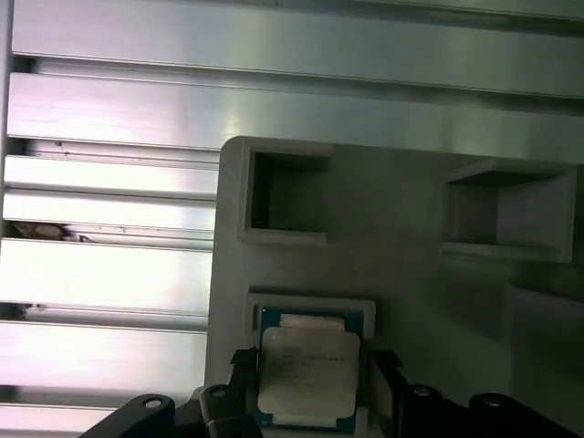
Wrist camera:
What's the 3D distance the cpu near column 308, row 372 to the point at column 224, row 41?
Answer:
6.2 inches
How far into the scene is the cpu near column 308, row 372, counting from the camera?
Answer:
6.1 inches
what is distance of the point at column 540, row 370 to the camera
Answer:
6.8 inches
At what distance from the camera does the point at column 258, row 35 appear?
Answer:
6.8 inches
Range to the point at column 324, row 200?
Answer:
6.7 inches
